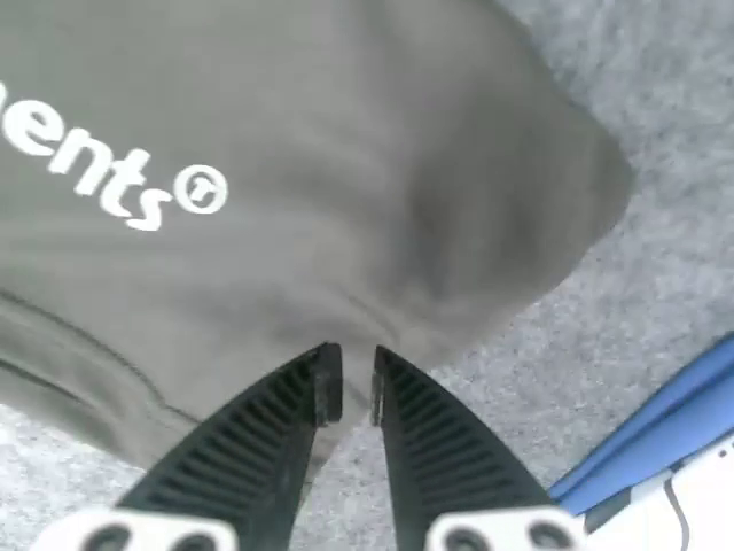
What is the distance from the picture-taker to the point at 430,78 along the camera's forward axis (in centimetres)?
12.4

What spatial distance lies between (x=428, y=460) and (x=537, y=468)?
12.8 cm

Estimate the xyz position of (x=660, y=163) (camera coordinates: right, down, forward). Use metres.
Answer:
(0.076, -0.030, 0.141)

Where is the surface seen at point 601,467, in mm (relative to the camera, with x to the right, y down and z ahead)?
(82, 70, 190)

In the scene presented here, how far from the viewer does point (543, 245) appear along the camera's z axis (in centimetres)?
15.1

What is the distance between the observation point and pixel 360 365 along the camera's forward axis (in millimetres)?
171

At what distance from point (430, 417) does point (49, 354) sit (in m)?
0.142

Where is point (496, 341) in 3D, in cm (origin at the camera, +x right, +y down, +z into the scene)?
(3.9, 2.2, 17.3)

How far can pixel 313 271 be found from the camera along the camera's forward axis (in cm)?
15.4

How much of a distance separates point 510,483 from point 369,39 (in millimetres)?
104

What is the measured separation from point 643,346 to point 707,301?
23mm

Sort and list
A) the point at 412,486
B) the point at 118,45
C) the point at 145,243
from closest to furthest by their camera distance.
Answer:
1. the point at 412,486
2. the point at 118,45
3. the point at 145,243

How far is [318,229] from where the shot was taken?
14.7 cm

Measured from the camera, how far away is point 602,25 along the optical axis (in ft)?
0.410

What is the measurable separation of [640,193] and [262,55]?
0.109m

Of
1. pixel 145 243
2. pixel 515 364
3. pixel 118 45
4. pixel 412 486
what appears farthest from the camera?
pixel 515 364

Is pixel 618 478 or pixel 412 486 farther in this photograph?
pixel 618 478

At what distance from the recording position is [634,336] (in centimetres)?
16.8

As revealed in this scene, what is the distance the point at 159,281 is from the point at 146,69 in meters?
0.061

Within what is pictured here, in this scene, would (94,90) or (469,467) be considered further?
(94,90)

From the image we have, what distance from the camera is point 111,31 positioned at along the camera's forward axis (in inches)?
5.20

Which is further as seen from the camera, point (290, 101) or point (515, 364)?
point (515, 364)

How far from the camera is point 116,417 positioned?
7.52 inches
